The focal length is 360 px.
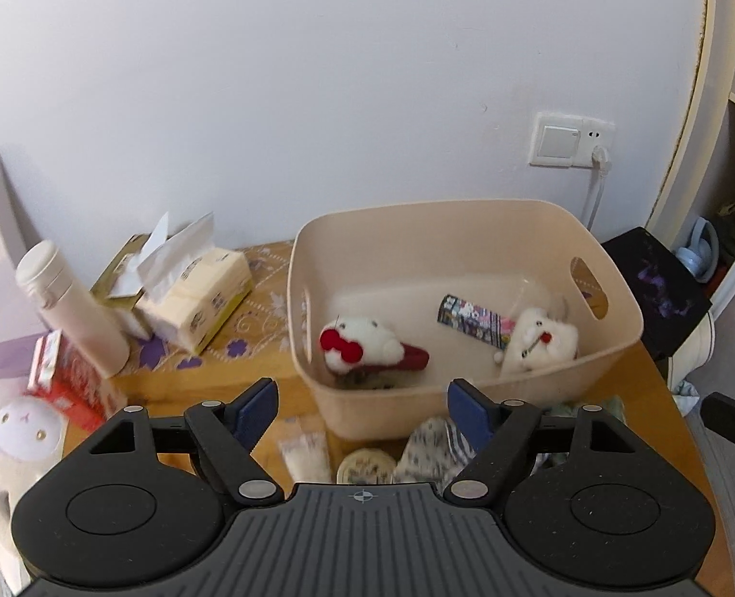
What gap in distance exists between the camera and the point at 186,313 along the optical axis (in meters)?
0.341

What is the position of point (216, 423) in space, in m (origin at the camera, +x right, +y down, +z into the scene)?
(-0.040, 0.033, 0.086)

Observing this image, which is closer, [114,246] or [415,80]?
[415,80]

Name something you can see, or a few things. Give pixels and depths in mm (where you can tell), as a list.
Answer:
- red bow (351,352): 289 mm
- beige plastic bin (413,410): 239 mm
- red box (69,386): 230 mm
- small clear packet (307,453)
- small printed box (476,318): 367 mm
- white plush toy (19,436)

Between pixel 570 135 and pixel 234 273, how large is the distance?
51.6cm

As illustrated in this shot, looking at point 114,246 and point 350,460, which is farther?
point 114,246

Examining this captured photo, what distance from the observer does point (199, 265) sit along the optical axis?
0.374 m

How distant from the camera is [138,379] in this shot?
357mm

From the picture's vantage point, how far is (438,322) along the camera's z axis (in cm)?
39.4

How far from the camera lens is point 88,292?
0.314m

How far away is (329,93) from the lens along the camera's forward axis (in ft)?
1.216

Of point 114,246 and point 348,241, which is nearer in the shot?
point 348,241

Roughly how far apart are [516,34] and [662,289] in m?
0.498

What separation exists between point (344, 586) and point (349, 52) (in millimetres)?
436

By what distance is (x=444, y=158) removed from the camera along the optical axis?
46.0 cm

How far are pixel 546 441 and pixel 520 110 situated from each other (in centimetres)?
47.7

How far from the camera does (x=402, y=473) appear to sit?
0.224 meters

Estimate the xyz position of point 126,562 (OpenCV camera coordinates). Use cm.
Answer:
(-3.7, 4.1, 3.5)
